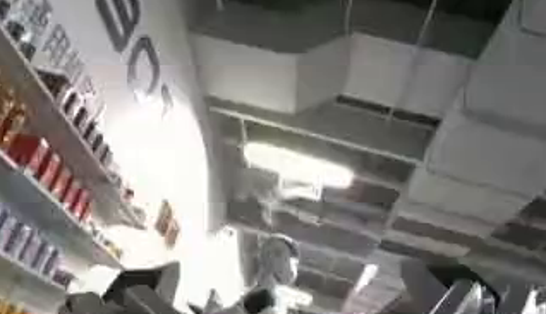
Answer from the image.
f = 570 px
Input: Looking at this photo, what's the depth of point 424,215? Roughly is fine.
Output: Close to 6.7 m.
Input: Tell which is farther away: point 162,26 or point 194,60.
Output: I think point 194,60.
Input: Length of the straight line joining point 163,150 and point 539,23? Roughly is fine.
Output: roughly 3.3 m
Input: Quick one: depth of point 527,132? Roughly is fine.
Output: 4.4 m, roughly.
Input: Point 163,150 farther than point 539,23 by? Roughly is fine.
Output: Point 163,150 is farther by 2.0 m.
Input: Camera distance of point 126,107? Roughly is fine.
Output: About 4.1 m.
